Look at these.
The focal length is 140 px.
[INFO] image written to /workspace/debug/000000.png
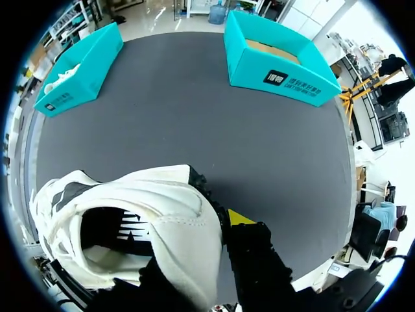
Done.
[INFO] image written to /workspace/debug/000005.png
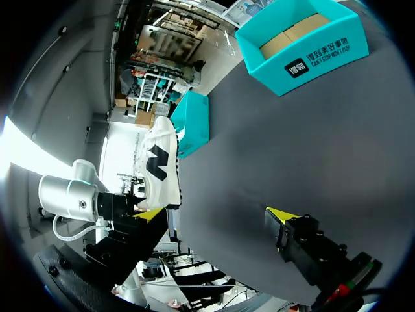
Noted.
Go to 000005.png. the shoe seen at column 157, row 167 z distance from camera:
33.6 centimeters.
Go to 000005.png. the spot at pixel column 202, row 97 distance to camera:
74.6 centimeters.
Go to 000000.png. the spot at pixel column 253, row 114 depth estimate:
33.6 centimeters.
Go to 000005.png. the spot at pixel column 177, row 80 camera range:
293.1 centimeters.
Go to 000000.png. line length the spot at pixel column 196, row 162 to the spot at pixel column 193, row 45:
41.0 centimeters.
